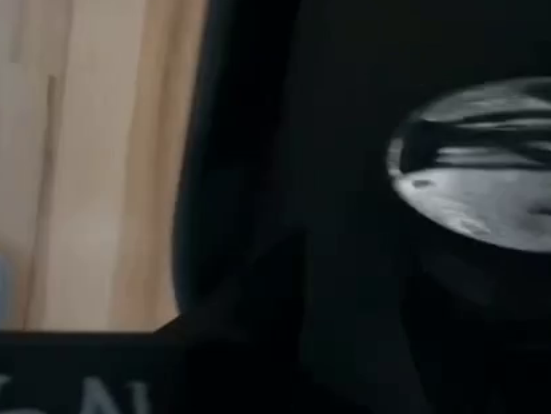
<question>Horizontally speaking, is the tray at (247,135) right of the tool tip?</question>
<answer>No.</answer>
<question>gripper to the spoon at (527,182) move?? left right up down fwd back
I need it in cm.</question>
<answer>Right 4.3cm, up 1.8cm and forward 0.5cm.</answer>
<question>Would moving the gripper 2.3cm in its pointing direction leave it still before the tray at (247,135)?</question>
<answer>Yes.</answer>
